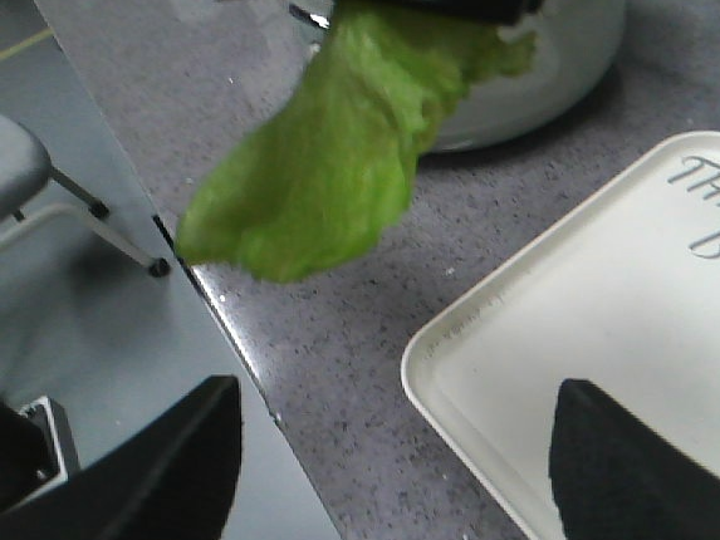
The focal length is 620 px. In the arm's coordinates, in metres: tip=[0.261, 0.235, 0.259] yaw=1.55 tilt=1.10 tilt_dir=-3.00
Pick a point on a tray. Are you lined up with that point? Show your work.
Tray: pixel (660, 294)
Where the gripper would land if lowered straight down: below the picture
Gap right in the picture ≈ 0.097 m
Gap up in the picture ≈ 0.165 m
Picture right, in the arm's axes = (cos(yaw), sin(yaw)) = (cos(1.55), sin(1.55)) = (0.021, 1.000)
Picture up, in the arm's axes = (-sin(yaw), cos(yaw)) = (-1.000, 0.021)
Move = gap right × picture right + gap up × picture up = 0.097 × (0.021, 1.000) + 0.165 × (-1.000, 0.021) = (-0.163, 0.100) m
New position = tip + move = (0.261, 0.235) + (-0.163, 0.100) = (0.098, 0.335) m
Length of the move = √((-0.163)² + 0.100²) = 0.191 m
Lined up (within 0.02 m)? 0.191 ≥ 0.02, so no
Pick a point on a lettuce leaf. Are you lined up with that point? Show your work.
Lettuce leaf: pixel (303, 196)
Where the gripper would land if lowered straight down: below the picture
Gap right in the picture ≈ -0.026 m
Gap up in the picture ≈ 0.067 m
Picture right, in the arm's axes = (cos(yaw), sin(yaw)) = (cos(1.55), sin(1.55)) = (0.021, 1.000)
Picture up, in the arm's axes = (-sin(yaw), cos(yaw)) = (-1.000, 0.021)
Move = gap right × picture right + gap up × picture up = -0.026 × (0.021, 1.000) + 0.067 × (-1.000, 0.021) = (-0.068, -0.025) m
New position = tip + move = (0.261, 0.235) + (-0.068, -0.025) = (0.193, 0.210) m
Length of the move = √((-0.068)² + (-0.025)²) = 0.072 m
Lined up (within 0.02 m)? 0.072 ≥ 0.02, so no
